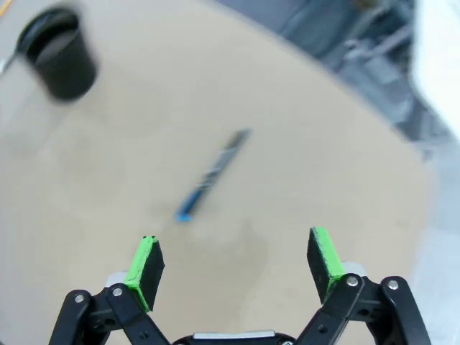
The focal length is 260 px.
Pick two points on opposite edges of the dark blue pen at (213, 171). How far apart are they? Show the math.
True size ~ 13.9 cm
Edge pixels: (179, 222), (242, 130)
Apparent size = sqrt((242 - 179)**2 + (222 - 130)**2) = 112 px
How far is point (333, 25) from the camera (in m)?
0.868
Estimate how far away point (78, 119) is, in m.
0.285
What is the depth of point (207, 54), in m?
0.337
